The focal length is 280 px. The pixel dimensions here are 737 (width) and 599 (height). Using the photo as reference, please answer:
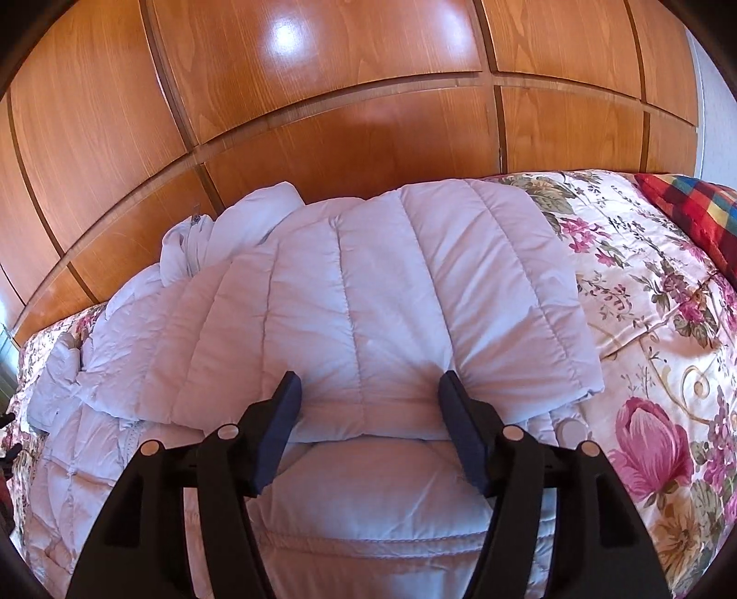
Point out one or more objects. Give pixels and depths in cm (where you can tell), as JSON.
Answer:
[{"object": "red plaid cushion", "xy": [691, 208]}, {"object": "floral bedspread", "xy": [654, 286]}, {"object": "pale lilac quilted puffer jacket", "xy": [369, 295], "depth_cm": 14.2}, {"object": "glossy wooden wardrobe", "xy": [323, 92], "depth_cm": 25.5}]

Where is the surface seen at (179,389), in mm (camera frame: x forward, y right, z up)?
(127, -103, -45)

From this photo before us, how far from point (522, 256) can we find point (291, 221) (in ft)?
0.638

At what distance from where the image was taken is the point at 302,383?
119 mm

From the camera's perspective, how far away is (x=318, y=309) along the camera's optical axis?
0.142 metres

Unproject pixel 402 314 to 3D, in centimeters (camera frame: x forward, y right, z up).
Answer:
(13.2, 1.7, -0.3)

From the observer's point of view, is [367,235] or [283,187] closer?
[367,235]

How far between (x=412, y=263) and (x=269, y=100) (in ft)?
0.911

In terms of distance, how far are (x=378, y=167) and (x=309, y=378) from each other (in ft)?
0.970

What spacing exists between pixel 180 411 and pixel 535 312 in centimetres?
18.4

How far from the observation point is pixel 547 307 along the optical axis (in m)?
0.118

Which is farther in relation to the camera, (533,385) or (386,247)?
(386,247)

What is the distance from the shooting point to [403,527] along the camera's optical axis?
75 millimetres

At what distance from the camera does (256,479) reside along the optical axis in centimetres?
6.3

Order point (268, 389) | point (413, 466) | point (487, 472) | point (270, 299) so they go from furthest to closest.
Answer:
point (270, 299)
point (268, 389)
point (413, 466)
point (487, 472)

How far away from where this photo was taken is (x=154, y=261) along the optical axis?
363mm

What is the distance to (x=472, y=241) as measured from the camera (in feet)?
0.479

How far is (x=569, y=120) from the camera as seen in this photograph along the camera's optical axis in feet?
0.906
